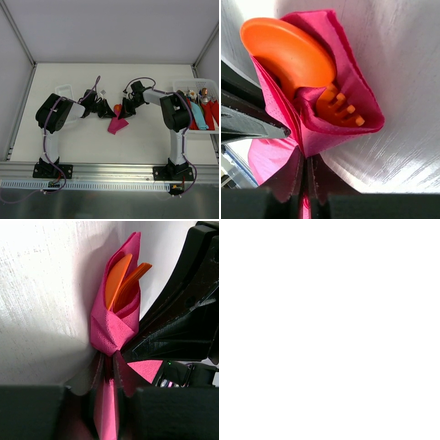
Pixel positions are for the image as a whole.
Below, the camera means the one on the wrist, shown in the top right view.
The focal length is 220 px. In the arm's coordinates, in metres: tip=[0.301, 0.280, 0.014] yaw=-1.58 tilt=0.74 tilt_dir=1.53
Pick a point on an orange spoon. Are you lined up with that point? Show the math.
Orange spoon: pixel (287, 48)
Going straight down, the gripper lands at: (315, 142)
Gap right in the image ≈ 0.001 m
Gap up in the image ≈ 0.080 m
Image right, in the arm's axes = (cos(yaw), sin(yaw)) = (cos(-1.58), sin(-1.58)) = (-0.009, -1.000)
Image up, in the arm's axes = (-sin(yaw), cos(yaw)) = (1.000, -0.009)
Move = gap right · image right + gap up · image up = 0.001 · (-0.009, -1.000) + 0.080 · (1.000, -0.009) = (0.080, -0.002) m
Goal = tip + move = (0.301, 0.280) + (0.080, -0.002) = (0.381, 0.278) m
Distance to move = √(0.080² + (-0.002)²) = 0.080 m
Lined up (within 0.02 m)? 0.080 ≥ 0.02, so no
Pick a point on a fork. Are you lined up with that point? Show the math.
Fork: pixel (345, 108)
Going straight down, the gripper lands at: (315, 142)
Gap right in the image ≈ 0.024 m
Gap up in the image ≈ 0.057 m
Image right, in the arm's axes = (cos(yaw), sin(yaw)) = (cos(-1.58), sin(-1.58)) = (-0.009, -1.000)
Image up, in the arm's axes = (-sin(yaw), cos(yaw)) = (1.000, -0.009)
Move = gap right · image right + gap up · image up = 0.024 · (-0.009, -1.000) + 0.057 · (1.000, -0.009) = (0.057, -0.025) m
Goal = tip + move = (0.301, 0.280) + (0.057, -0.025) = (0.358, 0.255) m
Distance to move = √(0.057² + (-0.025)²) = 0.062 m
Lined up (within 0.02 m)? 0.062 ≥ 0.02, so no
